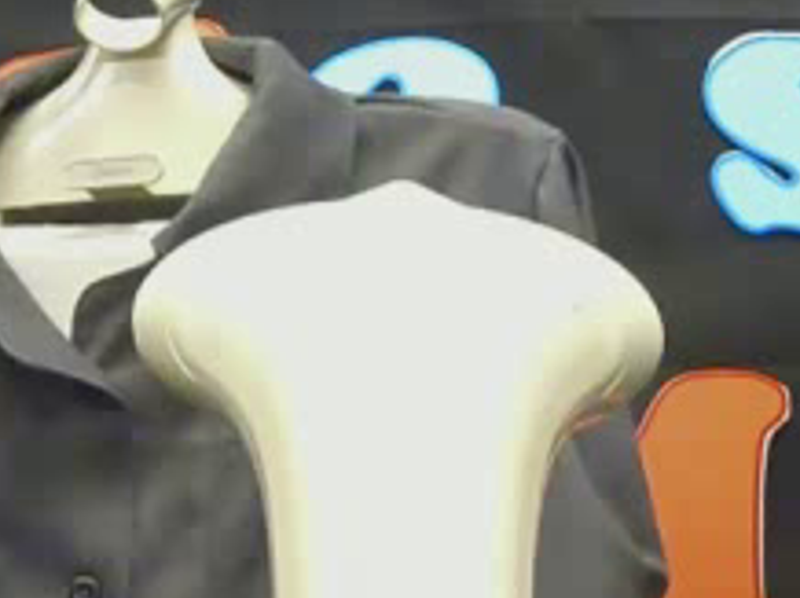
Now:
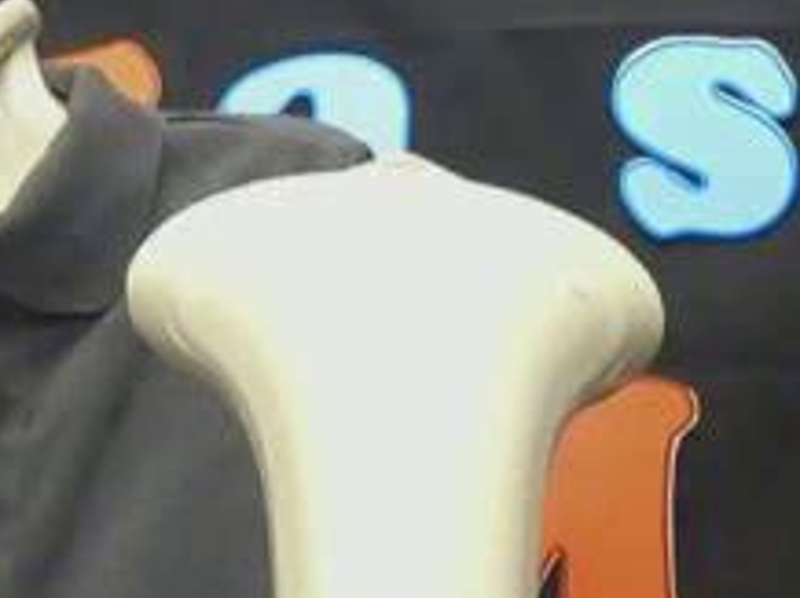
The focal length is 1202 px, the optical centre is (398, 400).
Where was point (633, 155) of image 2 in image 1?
[724, 149]
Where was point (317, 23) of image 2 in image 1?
[402, 7]
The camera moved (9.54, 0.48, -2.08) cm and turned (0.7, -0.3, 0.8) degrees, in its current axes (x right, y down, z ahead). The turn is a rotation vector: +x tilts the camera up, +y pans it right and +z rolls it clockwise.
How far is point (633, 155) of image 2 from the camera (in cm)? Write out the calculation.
Match in image 1: (724, 149)
Lens distortion: too large to triangulate
Depth by eye ≈ 119.5 cm
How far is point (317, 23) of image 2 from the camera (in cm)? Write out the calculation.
Match in image 1: (402, 7)
Lens distortion: too large to triangulate
Depth by eye ≈ 126.1 cm
